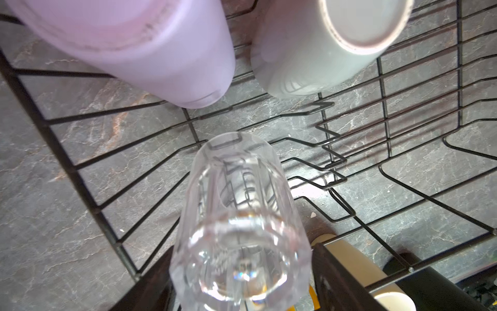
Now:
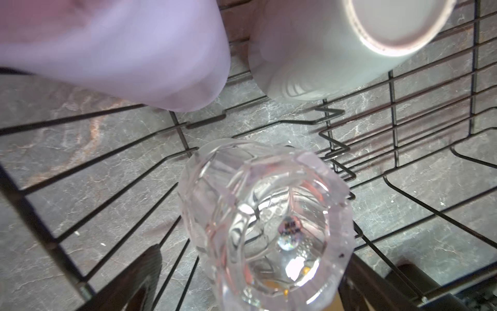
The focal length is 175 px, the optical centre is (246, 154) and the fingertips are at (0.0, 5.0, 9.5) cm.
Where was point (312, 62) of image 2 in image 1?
[303, 61]
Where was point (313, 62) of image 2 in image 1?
[304, 61]
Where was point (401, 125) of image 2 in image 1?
[392, 118]
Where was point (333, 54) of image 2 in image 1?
[318, 54]
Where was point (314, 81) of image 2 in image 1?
[308, 77]
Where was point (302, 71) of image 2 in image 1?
[296, 70]
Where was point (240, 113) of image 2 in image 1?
[243, 109]
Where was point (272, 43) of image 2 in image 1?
[270, 46]
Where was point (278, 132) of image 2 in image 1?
[279, 127]
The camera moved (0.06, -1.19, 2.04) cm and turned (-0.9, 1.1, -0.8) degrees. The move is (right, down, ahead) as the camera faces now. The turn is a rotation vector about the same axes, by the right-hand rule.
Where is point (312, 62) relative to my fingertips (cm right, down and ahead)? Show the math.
In image 1: (303, 61)
Lens distortion: small
Without the rotation = (303, 61) rotated by (0.9, -1.1, 0.8) degrees = (301, 59)
Shift in x = 301 - 312 = -11 px
Pixels from centre = 301 - 246 = 55 px
Depth = (focal length · move right - pixels from centre · move ahead) / shift = (175 · 0.06 - 55 · 2.04) / (-11) = (10.5 - 112.2) / (-11) = -101.7 / (-11) = 9.2 cm
Right of the camera ≈ 3.5 cm
Down from the camera ≈ -4.5 cm
From the fingertips = (right, down, depth) - fingertips = (3.5, -4.5, 9.2) - (0.0, 5.0, 9.5) = (3.5, -9.5, -0.3) cm
Is that point where the fingertips would close? no
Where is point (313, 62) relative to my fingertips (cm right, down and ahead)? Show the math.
In image 1: (304, 61)
Lens distortion: small, but non-square pixels can throw off triangulation
Depth ≈ 8.7 cm
Right of the camera ≈ 3.3 cm
Down from the camera ≈ -4.3 cm
From the fingertips = (right, down, depth) - fingertips = (3.3, -4.3, 8.7) - (0.0, 5.0, 9.5) = (3.3, -9.3, -0.8) cm
Is that point where the fingertips would close? no
